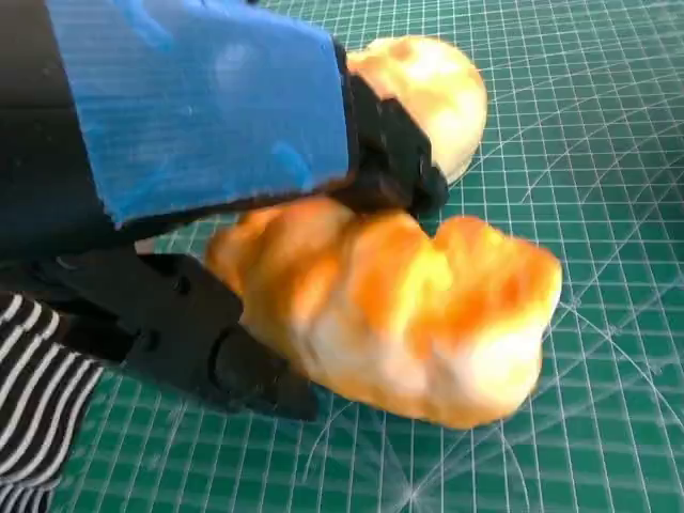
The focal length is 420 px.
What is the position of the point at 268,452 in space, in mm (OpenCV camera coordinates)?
(-25, 67, 144)

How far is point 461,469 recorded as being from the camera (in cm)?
13.1

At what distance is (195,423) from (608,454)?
0.138m

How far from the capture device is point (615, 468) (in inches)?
4.91

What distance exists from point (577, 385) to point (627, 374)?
0.017 metres

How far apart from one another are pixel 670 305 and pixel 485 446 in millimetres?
84

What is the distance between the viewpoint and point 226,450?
0.147m

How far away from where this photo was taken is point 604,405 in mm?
134

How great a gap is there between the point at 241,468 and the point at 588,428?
114 mm

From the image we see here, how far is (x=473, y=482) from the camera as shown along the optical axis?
0.129 m

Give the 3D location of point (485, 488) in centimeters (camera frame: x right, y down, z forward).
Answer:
(4.4, 7.0, 12.7)

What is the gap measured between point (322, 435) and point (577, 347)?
0.308 ft

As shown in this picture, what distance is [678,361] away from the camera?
138 millimetres

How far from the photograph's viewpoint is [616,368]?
0.140 metres

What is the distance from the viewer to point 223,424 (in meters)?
0.152

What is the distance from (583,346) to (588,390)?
15 millimetres

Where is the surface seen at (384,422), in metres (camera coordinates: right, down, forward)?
(0.015, 0.056, 0.143)

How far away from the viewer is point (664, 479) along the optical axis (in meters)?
0.122
